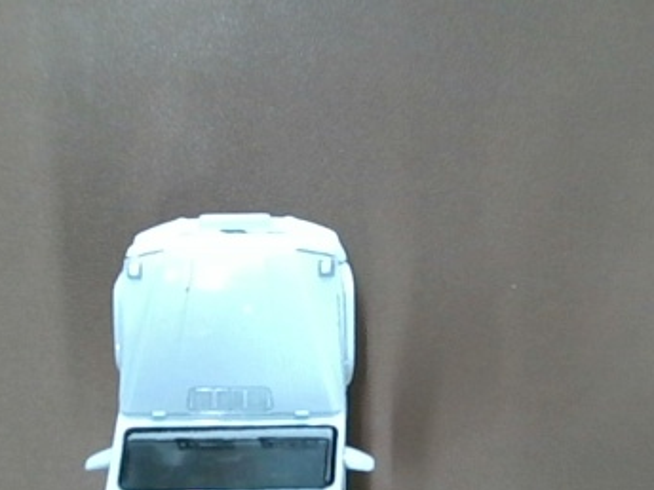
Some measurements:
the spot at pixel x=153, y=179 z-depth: 17.5cm
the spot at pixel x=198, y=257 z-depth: 14.6cm
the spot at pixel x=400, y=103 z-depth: 17.6cm
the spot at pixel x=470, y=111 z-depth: 17.7cm
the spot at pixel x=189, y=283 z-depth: 14.5cm
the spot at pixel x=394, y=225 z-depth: 17.7cm
